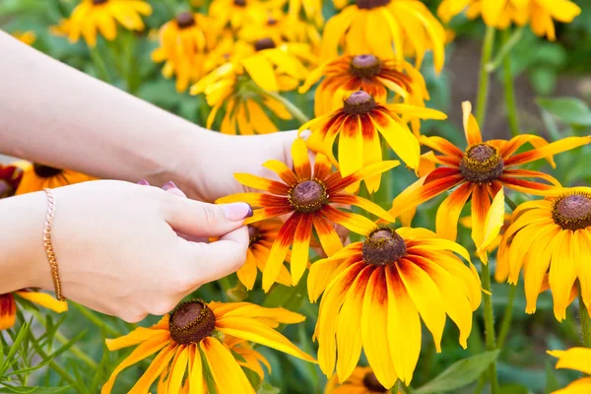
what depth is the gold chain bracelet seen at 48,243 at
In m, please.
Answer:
0.559 metres.
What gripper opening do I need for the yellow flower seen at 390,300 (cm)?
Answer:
8.7 centimetres.
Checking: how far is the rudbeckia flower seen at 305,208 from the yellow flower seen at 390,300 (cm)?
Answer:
9.5 centimetres.
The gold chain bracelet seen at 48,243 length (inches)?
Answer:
2.3 inches.
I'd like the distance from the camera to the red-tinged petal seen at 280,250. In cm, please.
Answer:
59.8 centimetres.
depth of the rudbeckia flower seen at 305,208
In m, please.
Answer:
0.612 metres.
